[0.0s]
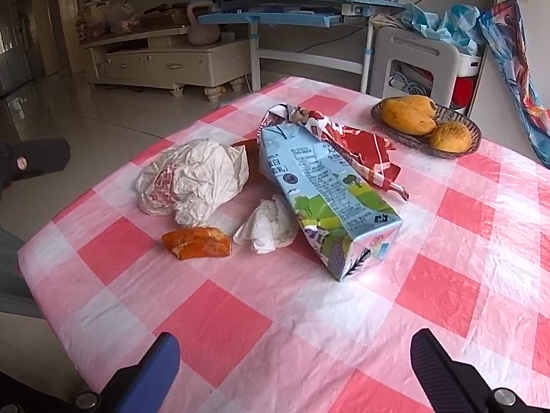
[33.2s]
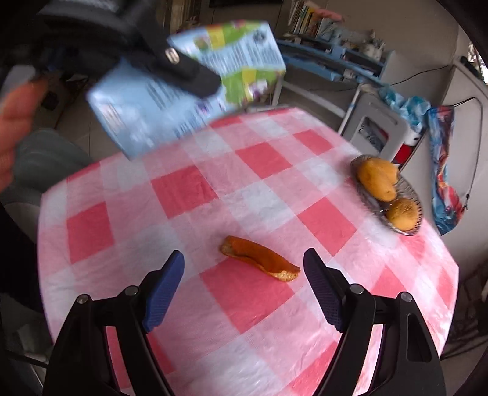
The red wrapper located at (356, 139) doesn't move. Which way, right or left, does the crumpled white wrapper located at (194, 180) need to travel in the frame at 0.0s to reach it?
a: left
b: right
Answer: b
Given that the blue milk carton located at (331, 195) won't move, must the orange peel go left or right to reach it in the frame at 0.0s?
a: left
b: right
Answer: b
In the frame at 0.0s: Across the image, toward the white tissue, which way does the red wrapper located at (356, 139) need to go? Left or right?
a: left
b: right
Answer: a
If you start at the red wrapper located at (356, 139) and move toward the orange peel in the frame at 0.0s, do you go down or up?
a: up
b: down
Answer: b
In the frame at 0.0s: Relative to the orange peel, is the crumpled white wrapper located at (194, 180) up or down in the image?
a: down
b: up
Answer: b
